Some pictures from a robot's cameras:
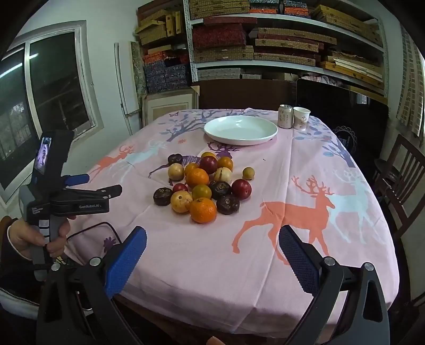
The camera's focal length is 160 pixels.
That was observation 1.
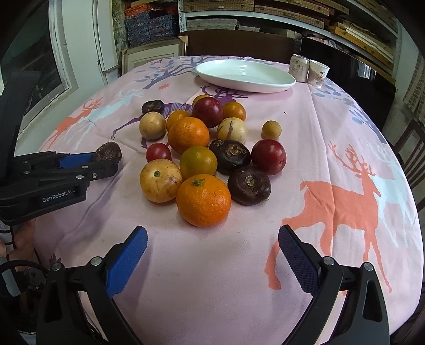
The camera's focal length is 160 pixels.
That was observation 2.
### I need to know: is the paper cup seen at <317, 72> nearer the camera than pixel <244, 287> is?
no

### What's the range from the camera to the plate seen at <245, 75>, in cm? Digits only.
38.9

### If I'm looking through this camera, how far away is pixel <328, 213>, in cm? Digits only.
14.0

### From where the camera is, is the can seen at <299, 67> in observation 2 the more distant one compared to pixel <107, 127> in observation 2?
yes

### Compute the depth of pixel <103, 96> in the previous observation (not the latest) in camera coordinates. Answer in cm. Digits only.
110.5

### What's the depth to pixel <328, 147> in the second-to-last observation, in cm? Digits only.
42.9

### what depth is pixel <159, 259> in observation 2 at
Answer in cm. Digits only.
11.9

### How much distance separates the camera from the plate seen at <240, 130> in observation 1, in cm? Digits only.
58.2

